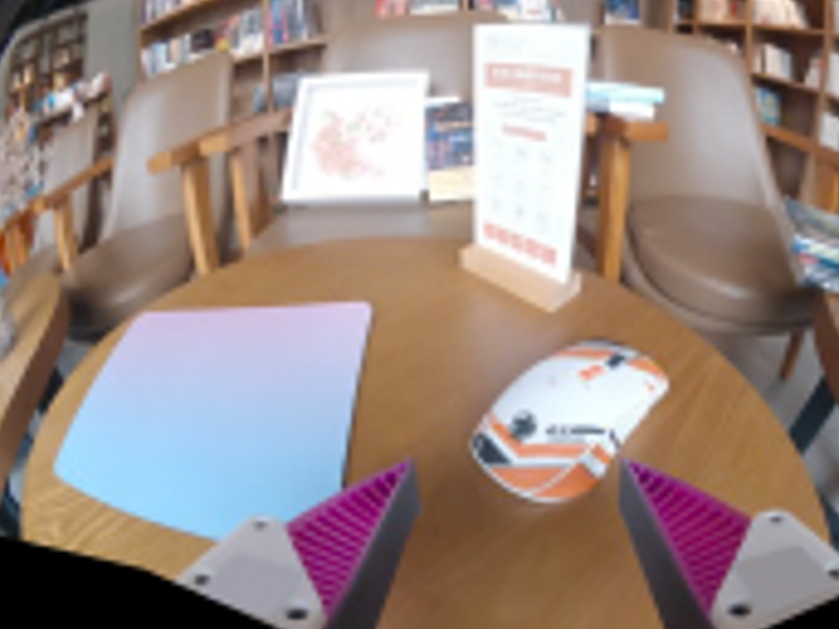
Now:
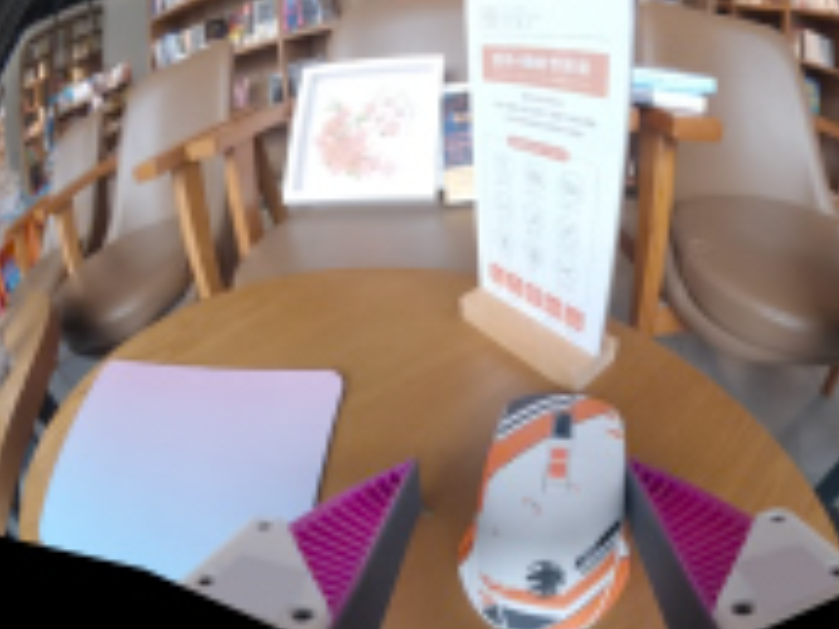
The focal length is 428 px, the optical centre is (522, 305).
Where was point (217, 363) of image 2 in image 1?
[254, 304]
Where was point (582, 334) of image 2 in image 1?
[555, 266]
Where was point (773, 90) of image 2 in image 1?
[723, 100]
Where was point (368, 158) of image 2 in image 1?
[359, 162]
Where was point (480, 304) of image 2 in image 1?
[475, 255]
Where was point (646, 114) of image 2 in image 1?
[604, 121]
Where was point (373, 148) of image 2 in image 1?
[363, 153]
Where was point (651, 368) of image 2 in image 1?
[608, 298]
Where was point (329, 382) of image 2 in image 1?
[359, 311]
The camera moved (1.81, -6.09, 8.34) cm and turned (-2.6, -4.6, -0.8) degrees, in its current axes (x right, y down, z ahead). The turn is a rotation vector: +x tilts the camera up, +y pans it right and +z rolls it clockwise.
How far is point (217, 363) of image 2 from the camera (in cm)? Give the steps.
In image 1: (254, 304)
Lens distortion: too large to triangulate
Estimated depth ≈ 25.2 cm
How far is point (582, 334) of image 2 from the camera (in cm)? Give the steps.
In image 1: (555, 266)
Lens distortion: small
With the camera's turn undone = (555, 266) rotated by (2.6, 4.6, 0.8) degrees = (591, 247)
Parallax in y = 247 - 334 = -87 px
Pixels from centre = 247 - 305 = -58 px
Depth = (focal length · move down - pixels from centre · move ahead) / parallax = (428 · (-6.09) - (-58) · 8.34) / (-87) = (-2606.52 - (-483.72)) / (-87) = -2122.8 / (-87) = 24.4 cm
